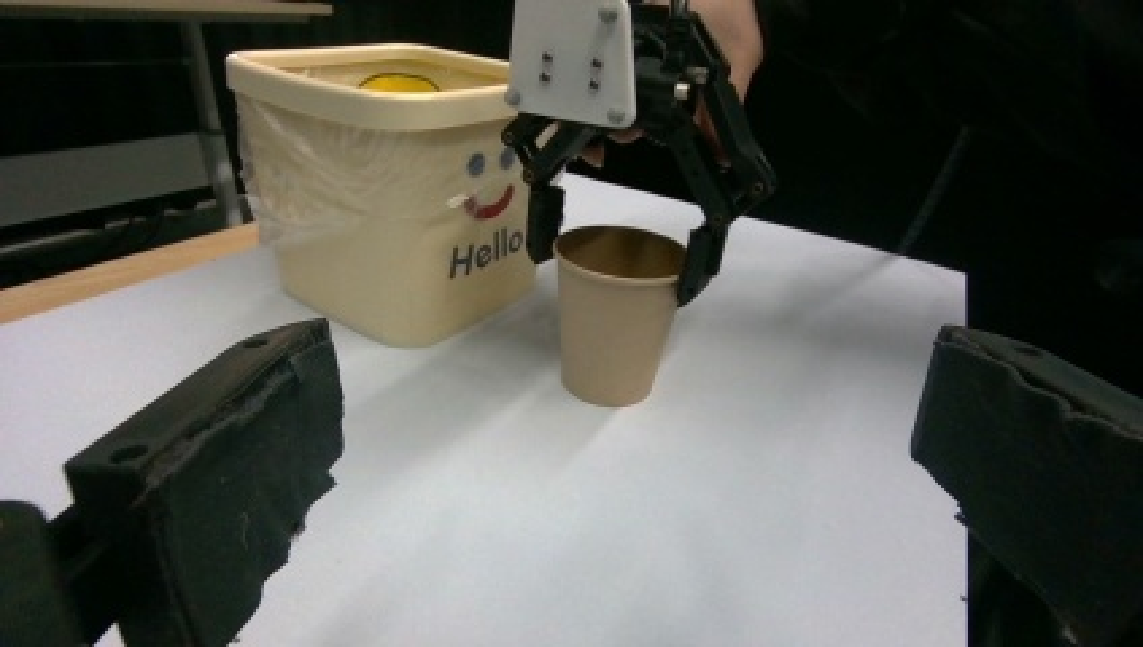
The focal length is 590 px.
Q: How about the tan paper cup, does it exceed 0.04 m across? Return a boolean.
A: True
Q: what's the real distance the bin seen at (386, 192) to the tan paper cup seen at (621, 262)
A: Approx. 0.135 m
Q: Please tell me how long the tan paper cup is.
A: Approx. 0.101 m
